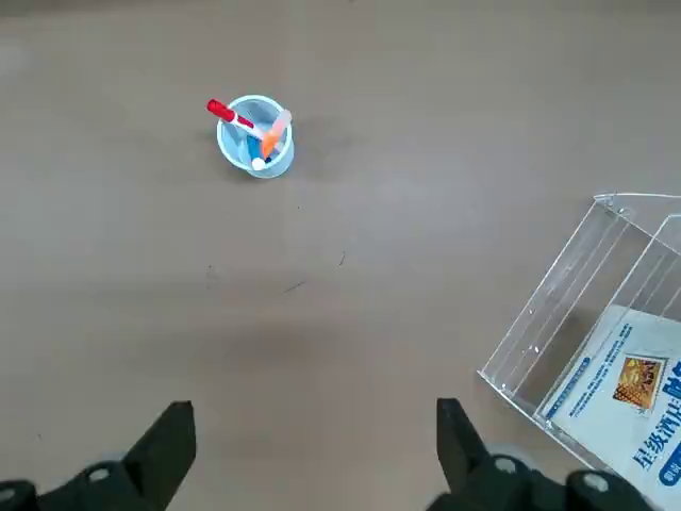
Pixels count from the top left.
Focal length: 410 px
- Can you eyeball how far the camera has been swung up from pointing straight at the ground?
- ~3 degrees
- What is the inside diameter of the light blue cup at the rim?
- ~8.3 cm
